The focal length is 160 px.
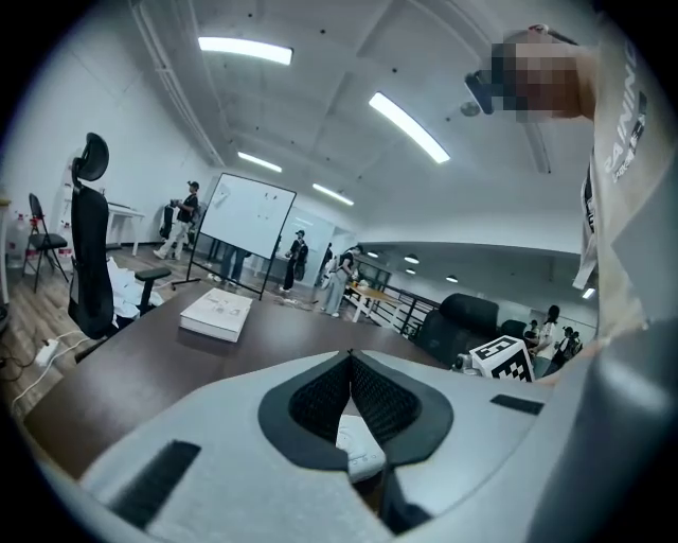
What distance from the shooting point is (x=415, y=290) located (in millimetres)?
5378

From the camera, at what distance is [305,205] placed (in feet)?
16.09

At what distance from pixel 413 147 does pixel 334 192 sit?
2247 millimetres

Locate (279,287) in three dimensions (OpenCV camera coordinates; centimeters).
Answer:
(-160.6, 39.1, 377.1)

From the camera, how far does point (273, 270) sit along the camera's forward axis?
468.3 cm

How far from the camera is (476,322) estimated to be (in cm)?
64.5

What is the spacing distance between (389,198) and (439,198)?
2033 millimetres

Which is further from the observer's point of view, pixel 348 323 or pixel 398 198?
pixel 398 198

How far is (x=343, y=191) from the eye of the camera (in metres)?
5.23

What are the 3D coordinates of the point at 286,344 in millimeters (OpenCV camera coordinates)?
(-185, 231, 473)

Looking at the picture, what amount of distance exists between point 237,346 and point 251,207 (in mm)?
1964

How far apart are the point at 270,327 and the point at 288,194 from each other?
177.2 cm

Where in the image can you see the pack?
(357,451)

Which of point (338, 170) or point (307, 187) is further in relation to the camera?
point (307, 187)

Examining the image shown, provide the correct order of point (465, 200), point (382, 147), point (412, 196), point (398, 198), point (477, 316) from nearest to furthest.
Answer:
point (477, 316) < point (465, 200) < point (382, 147) < point (412, 196) < point (398, 198)

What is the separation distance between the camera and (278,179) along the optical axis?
4514mm

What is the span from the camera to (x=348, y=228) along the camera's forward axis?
5.31 metres

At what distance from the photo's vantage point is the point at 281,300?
292.1cm
